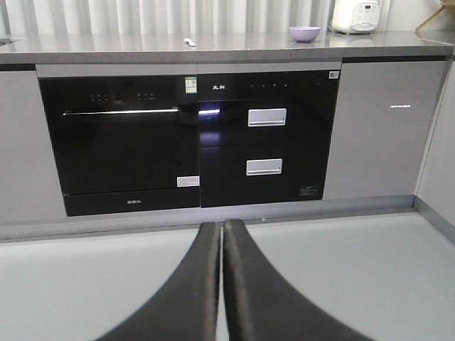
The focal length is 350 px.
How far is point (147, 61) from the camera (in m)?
1.312
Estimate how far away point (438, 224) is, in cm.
160.4
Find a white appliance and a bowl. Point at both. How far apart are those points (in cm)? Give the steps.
White appliance: pixel (354, 15), depth ≈ 173.9 cm
Bowl: pixel (301, 33), depth ≈ 146.9 cm
Gap across the image ≈ 36.9 cm
Depth gap = 173.9 - 146.9 = 27.0 cm
Straight-line distance = sqrt(gap across the image^2 + depth gap^2) = sqrt(36.9^2 + 27.0^2) = 45.7 cm
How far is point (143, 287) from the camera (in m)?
1.316
